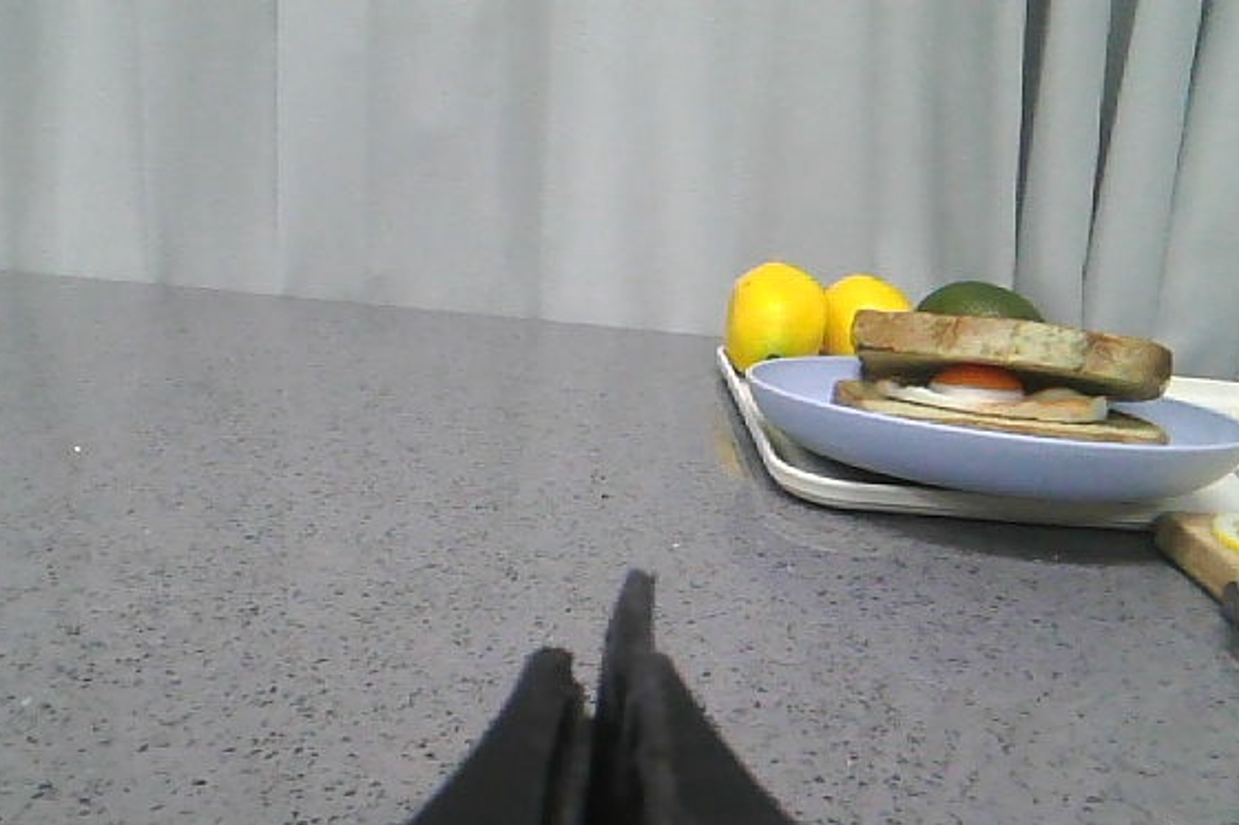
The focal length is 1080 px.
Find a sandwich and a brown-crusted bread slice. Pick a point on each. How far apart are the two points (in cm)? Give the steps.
Sandwich: at (994, 374), depth ≈ 50.0 cm
Brown-crusted bread slice: at (901, 343), depth ≈ 49.6 cm
Gap across the image ≈ 4.6 cm
Depth gap = 50.0 - 49.6 = 0.4 cm
Total distance = √(gap across the image² + depth gap²) = √(4.6² + 0.4²) = 4.6 cm
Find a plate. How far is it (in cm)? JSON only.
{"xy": [945, 454], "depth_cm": 42.5}
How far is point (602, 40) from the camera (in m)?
0.721
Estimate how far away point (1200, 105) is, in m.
0.754
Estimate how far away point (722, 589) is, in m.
0.387
